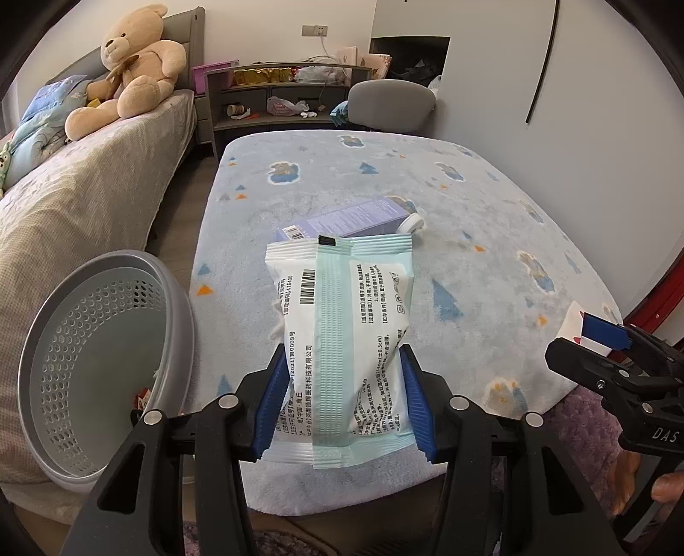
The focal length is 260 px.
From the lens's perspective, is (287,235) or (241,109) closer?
(287,235)

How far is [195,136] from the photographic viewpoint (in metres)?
1.195

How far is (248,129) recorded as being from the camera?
1.241 metres

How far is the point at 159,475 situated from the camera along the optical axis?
0.141ft

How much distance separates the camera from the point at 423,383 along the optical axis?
8.7cm

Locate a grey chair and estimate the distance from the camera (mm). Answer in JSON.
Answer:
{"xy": [390, 100], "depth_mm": 772}

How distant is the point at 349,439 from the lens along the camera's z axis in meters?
0.095

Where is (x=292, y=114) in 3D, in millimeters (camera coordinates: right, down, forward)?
(-263, -906, 1101)

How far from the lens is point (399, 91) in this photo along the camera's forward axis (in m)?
0.735

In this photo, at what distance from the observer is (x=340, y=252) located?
124mm

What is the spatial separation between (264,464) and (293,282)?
0.134m

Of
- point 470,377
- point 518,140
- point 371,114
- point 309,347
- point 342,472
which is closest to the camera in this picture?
point 309,347

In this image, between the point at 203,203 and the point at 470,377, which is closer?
the point at 470,377

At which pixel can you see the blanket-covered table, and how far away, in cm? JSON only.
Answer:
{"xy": [491, 223], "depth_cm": 38.2}

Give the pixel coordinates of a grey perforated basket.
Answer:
[106, 368]

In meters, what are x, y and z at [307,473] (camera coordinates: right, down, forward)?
(-0.025, 0.125, 0.149)

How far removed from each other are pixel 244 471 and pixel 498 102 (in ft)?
3.224

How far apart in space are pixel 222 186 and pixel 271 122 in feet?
3.208

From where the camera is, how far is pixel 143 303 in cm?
26.8

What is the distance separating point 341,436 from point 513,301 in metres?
0.279
